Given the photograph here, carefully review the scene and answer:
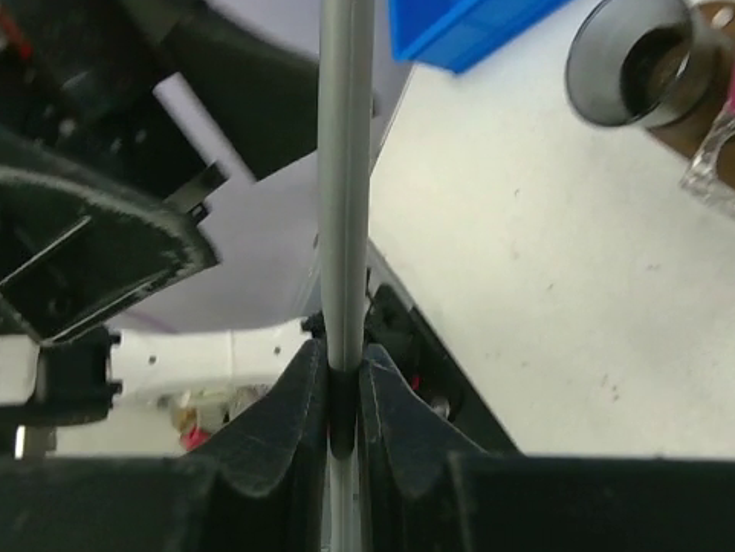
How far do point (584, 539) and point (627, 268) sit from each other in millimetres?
500

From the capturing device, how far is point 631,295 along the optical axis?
0.485m

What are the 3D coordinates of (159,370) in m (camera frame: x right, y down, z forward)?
(-0.196, 0.089, 0.561)

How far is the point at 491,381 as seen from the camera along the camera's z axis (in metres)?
0.611

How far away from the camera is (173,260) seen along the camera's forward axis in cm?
14.2

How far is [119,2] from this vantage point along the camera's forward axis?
21.1 centimetres

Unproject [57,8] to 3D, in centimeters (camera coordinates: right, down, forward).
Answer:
(-10.4, -9.0, 19.8)

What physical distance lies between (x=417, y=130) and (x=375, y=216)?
0.434 feet

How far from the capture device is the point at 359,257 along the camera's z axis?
0.110m

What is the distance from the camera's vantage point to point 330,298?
0.114 metres

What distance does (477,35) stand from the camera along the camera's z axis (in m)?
0.585

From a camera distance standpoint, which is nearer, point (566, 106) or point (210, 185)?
point (210, 185)

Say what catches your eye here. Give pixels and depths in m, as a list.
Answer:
- grey toothbrush [350, 141]: 0.098 m

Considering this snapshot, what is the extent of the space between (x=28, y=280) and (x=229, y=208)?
68.0 centimetres

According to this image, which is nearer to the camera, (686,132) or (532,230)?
(686,132)

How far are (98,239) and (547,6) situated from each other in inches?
20.44

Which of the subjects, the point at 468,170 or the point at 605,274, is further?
the point at 468,170

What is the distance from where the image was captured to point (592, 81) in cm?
38.4
